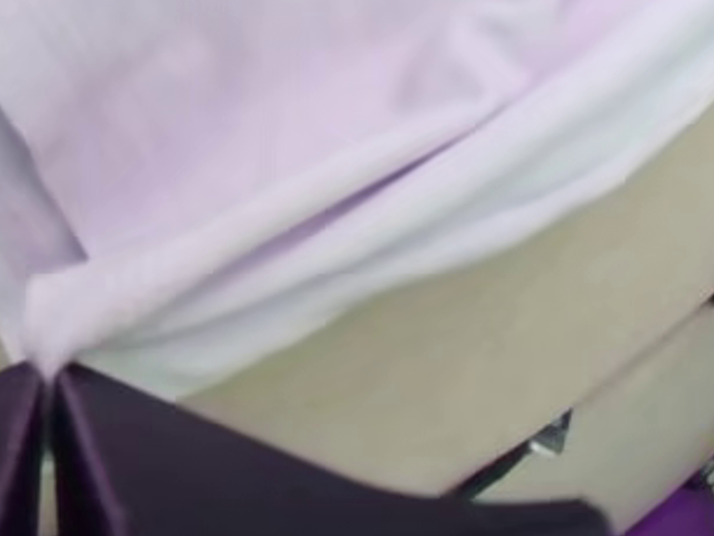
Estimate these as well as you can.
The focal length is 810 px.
- What's the z-distance of the point at <347, 193> from the camera? Give it in mm.
= 164
- Distance, the point at <76, 36> to the point at <347, 193>? Give it in mm.
= 64
- Please compute the straight-line distance between the point at <108, 188> and the point at <445, 216>. Give it in mm.
= 75
- Give an estimate of the distance between the point at <258, 415> and the point at <670, 59>. Give it in mm.
= 152
- Distance from camera to the point at <670, 59> minus distance to the point at <76, 36>: what is it? Give it in mm.
= 89
